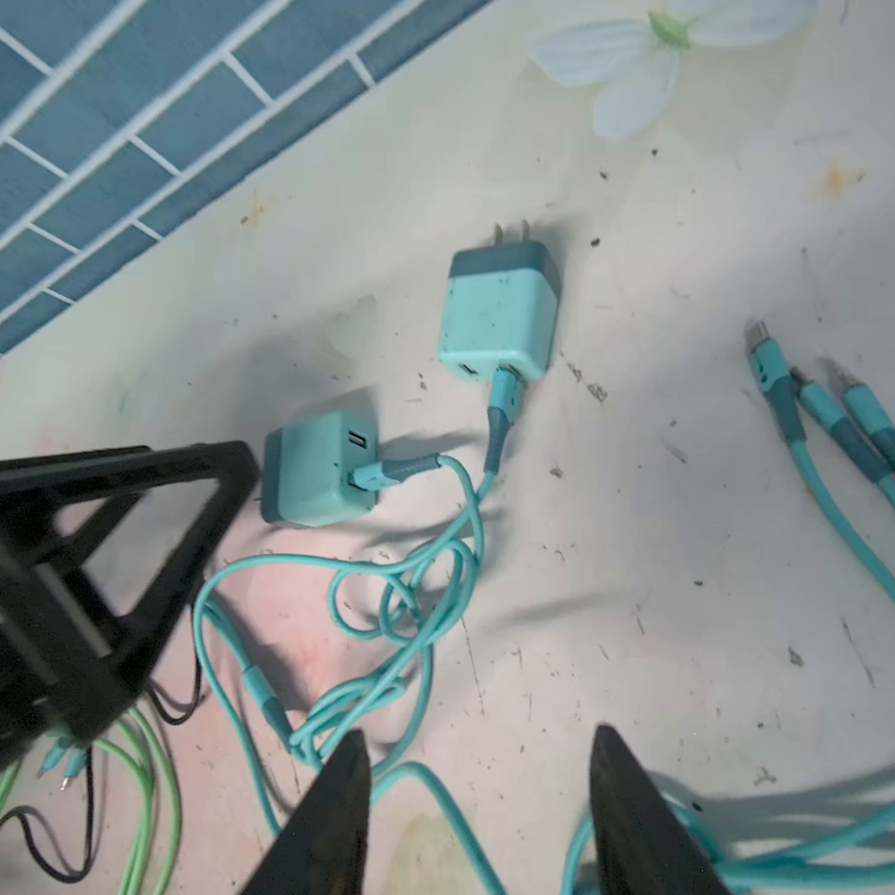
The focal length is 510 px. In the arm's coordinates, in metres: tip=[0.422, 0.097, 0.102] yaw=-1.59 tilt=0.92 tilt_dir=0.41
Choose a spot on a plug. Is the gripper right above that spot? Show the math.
Plug: pixel (496, 333)
Spot straight below the gripper: (596, 710)
Error right in the image ≈ -0.018 m
Error up in the image ≈ 0.122 m
Image right, in the arm's axes = (cos(yaw), sin(yaw)) = (cos(-1.59), sin(-1.59)) = (-0.019, -1.000)
Image up, in the arm's axes = (-sin(yaw), cos(yaw)) = (1.000, -0.019)
Move = error right * image right + error up * image up = -0.018 * (-0.019, -1.000) + 0.122 * (1.000, -0.019) = (0.122, 0.016) m
Goal = tip + move = (0.422, 0.097) + (0.122, 0.016) = (0.544, 0.113) m
Length of the move = sqrt(0.122^2 + 0.016^2) = 0.123 m
Lined up (within 0.02 m)? 0.123 >= 0.02, so no
